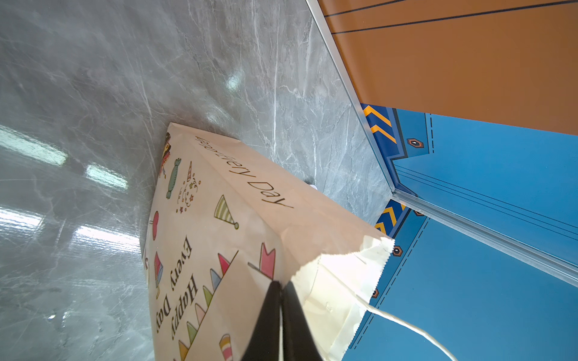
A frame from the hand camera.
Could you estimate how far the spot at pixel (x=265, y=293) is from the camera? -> Approx. 9.1 cm
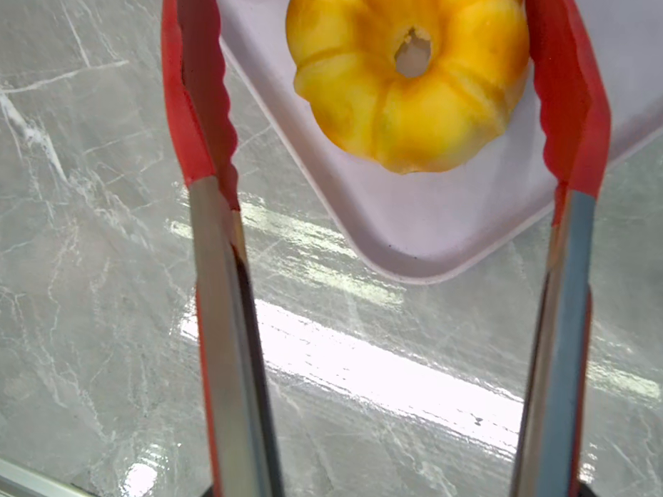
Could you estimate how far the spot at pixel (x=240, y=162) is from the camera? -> Approx. 22.6 cm
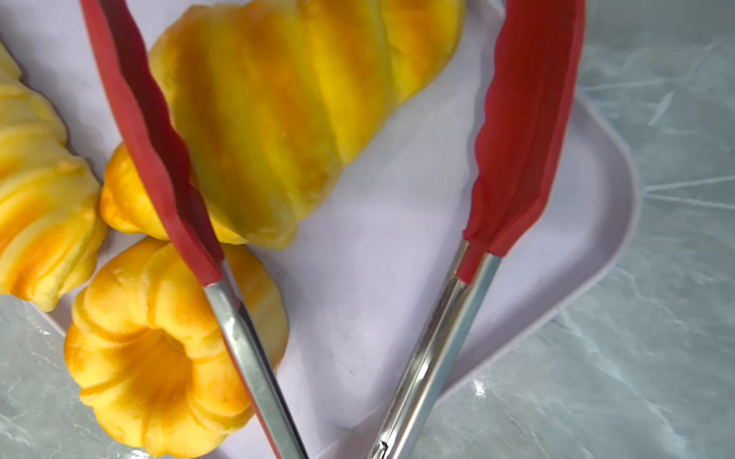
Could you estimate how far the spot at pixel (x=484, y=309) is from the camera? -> Approx. 18.1 cm
